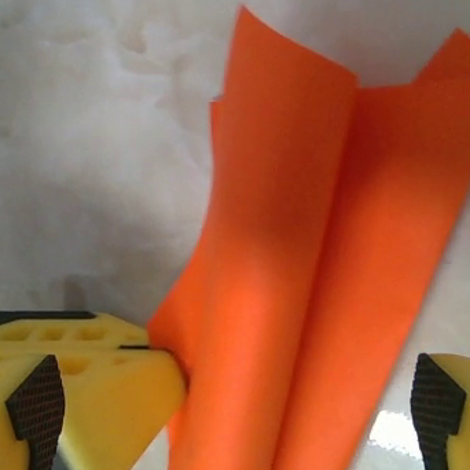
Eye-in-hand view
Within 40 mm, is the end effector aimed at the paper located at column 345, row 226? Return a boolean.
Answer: true
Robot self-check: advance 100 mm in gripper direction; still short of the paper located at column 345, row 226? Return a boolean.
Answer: false
